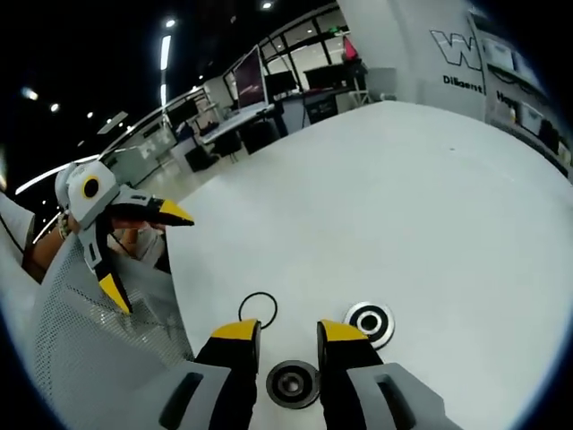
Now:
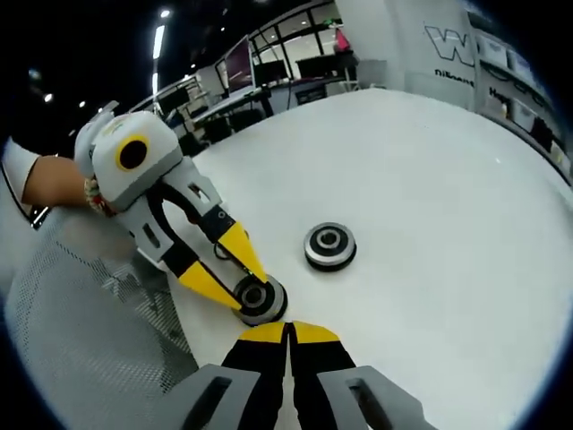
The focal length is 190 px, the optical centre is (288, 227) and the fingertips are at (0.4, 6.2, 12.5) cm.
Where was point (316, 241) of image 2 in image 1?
[357, 324]
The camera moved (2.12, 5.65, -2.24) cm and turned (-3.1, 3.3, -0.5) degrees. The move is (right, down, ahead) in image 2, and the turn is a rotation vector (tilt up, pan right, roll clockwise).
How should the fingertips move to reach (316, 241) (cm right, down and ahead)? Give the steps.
In image 1: (357, 324)
Lens distortion: too large to triangulate
Depth by eye: about 15.4 cm
Right of the camera = (x - centre x) * depth / focal length = (316 - 288) * 15.4 / 190 = 2.3 cm
Down from the camera = (y - centre y) * depth / focal length = (241 - 227) * 15.4 / 190 = 1.1 cm
Offset = (right, down, depth) - fingertips = (2.3, 1.1, 15.4) - (0.4, 6.2, 12.5) = (1.9, -5.1, 2.9) cm
Between the fingers? no
